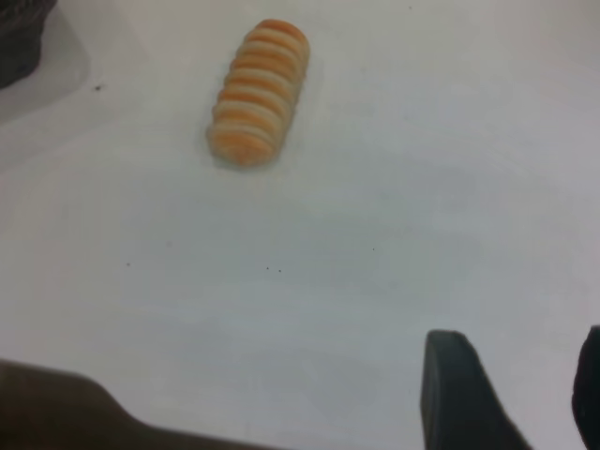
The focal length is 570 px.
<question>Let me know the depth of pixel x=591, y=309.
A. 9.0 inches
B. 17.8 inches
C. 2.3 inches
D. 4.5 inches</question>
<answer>B</answer>
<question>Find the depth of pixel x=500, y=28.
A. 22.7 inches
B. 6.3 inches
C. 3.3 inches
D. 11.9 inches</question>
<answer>A</answer>
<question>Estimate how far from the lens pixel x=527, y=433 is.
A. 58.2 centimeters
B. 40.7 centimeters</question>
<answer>B</answer>
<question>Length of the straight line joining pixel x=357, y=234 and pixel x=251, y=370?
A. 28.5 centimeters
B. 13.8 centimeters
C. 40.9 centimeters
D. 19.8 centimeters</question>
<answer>B</answer>
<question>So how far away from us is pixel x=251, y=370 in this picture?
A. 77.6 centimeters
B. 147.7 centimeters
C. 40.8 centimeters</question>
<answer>C</answer>
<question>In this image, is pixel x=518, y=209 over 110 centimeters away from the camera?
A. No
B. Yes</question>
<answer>A</answer>
